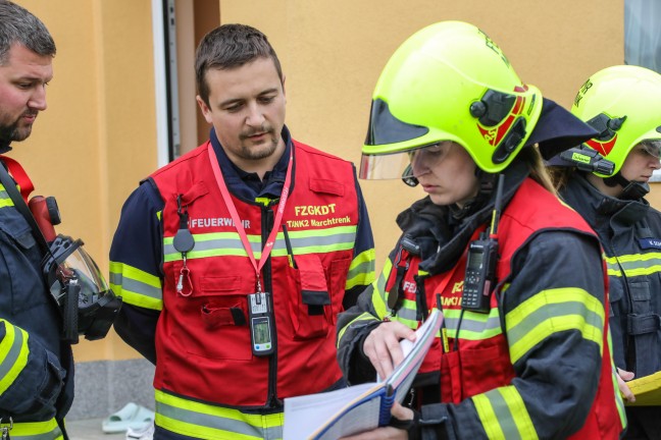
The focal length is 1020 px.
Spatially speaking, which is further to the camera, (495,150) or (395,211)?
(395,211)

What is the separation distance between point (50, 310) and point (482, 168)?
5.03 feet

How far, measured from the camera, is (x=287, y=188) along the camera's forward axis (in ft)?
12.0

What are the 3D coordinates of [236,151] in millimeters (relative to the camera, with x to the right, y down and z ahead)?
(-338, -247, 3641)

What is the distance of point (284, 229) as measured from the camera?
3.60m

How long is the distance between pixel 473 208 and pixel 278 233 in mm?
1198

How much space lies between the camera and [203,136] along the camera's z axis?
7.29 meters

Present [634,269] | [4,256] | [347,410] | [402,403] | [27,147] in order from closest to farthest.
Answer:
1. [347,410]
2. [402,403]
3. [4,256]
4. [634,269]
5. [27,147]

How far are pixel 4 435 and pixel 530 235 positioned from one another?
1721 mm

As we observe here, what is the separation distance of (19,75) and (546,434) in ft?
6.78

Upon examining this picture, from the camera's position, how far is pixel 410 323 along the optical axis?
8.48ft

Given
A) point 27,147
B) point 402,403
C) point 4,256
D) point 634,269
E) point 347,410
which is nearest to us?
point 347,410

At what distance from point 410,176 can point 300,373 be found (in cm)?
109

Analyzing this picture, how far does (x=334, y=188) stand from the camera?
3775mm

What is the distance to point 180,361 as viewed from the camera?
352 centimetres

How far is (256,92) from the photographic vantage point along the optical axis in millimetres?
3604

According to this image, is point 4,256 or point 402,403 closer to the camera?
point 402,403

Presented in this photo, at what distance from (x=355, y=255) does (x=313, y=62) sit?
2.63m

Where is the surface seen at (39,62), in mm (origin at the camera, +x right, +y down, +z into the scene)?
(-964, -522, 3361)

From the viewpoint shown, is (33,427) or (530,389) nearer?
(530,389)

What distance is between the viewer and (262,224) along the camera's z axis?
3590 mm

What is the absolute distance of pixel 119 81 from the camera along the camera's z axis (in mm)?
6594

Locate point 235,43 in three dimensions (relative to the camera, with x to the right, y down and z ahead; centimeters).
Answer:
(-35, -64, 369)
